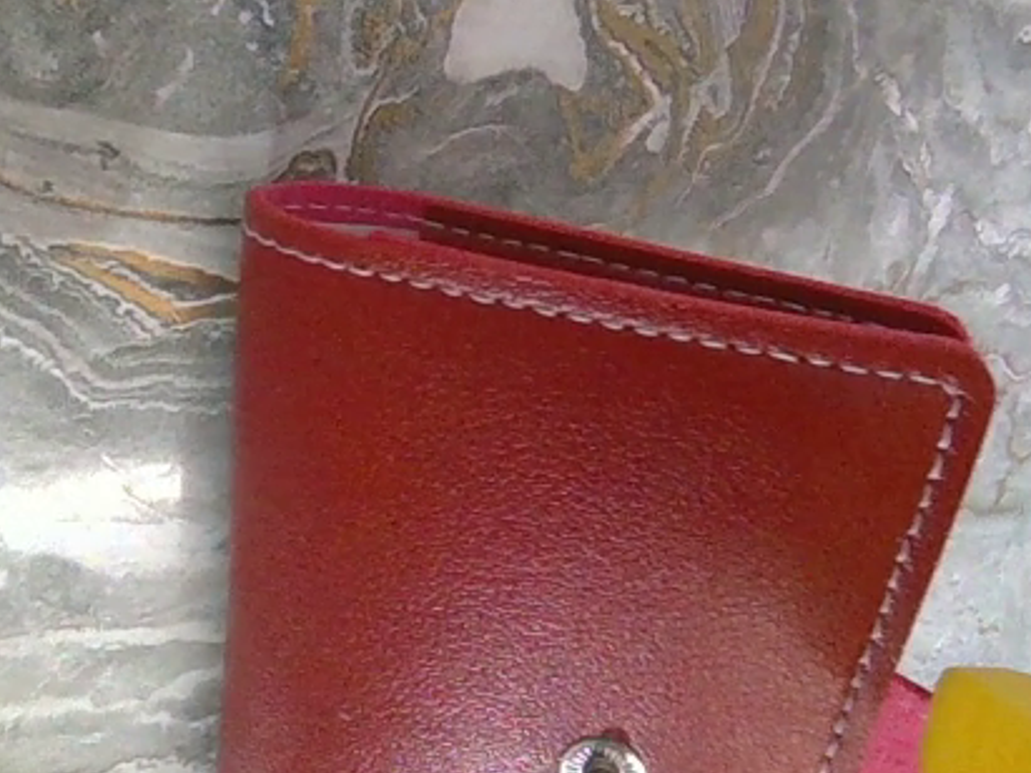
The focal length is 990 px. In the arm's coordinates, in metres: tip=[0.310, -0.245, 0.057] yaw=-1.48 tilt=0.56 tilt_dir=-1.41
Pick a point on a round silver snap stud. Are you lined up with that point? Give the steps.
Round silver snap stud: at (603, 771)
Going straight down, the gripper lands at: (365, 638)
Error right in the picture ~ 0.020 m
Error up in the picture ~ -0.015 m
Picture right, in the arm's axes = (cos(yaw), sin(yaw)) = (cos(-1.48), sin(-1.48)) = (0.091, -0.996)
Picture up, in the arm's axes = (-sin(yaw), cos(yaw)) = (0.996, 0.091)
Move = error right * picture right + error up * picture up = 0.020 * (0.091, -0.996) + (-0.015) * (0.996, 0.091) = (-0.013, -0.021) m
Target = tip + move = (0.310, -0.245) + (-0.013, -0.021) = (0.297, -0.266) m
Distance to move = sqrt((-0.013)**2 + (-0.021)**2) = 0.025 m
Lined up (within 0.02 m)? 0.025 >= 0.02, so no
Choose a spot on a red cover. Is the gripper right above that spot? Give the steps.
Red cover: at (575, 488)
Going straight down, the gripper lands at: (365, 638)
Error right in the picture ~ 0.017 m
Error up in the picture ~ 0.020 m
Picture right, in the arm's axes = (cos(yaw), sin(yaw)) = (cos(-1.48), sin(-1.48)) = (0.091, -0.996)
Picture up, in the arm's axes = (-sin(yaw), cos(yaw)) = (0.996, 0.091)
Move = error right * picture right + error up * picture up = 0.017 * (0.091, -0.996) + 0.020 * (0.996, 0.091) = (0.021, -0.015) m
Target = tip + move = (0.310, -0.245) + (0.021, -0.015) = (0.331, -0.260) m
Distance to move = sqrt(0.021**2 + (-0.015)**2) = 0.026 m
Lined up (within 0.02 m)? 0.026 >= 0.02, so no
